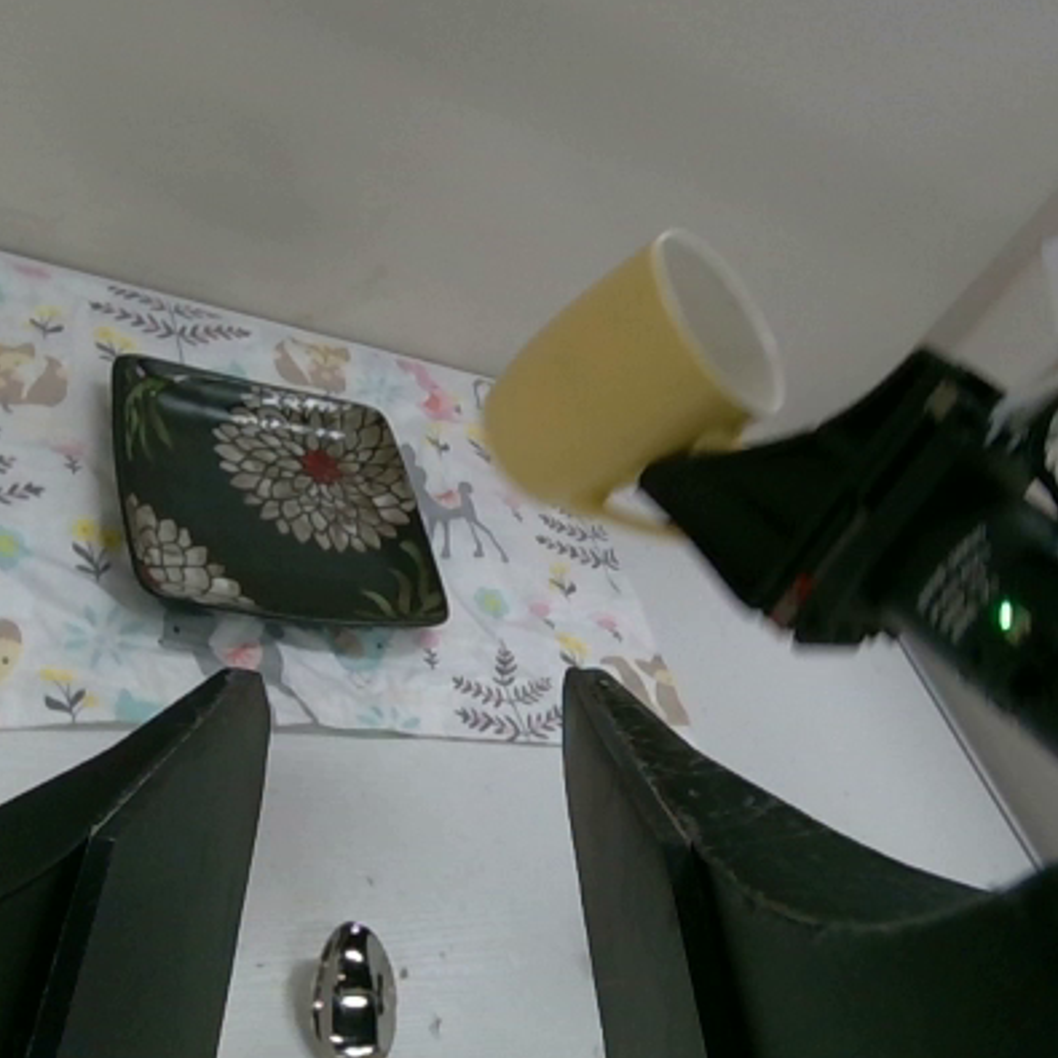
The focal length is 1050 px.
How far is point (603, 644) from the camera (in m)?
0.72
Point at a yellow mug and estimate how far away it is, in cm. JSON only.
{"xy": [660, 362], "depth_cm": 35.4}
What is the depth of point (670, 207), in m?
0.80
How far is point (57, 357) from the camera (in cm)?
63.9
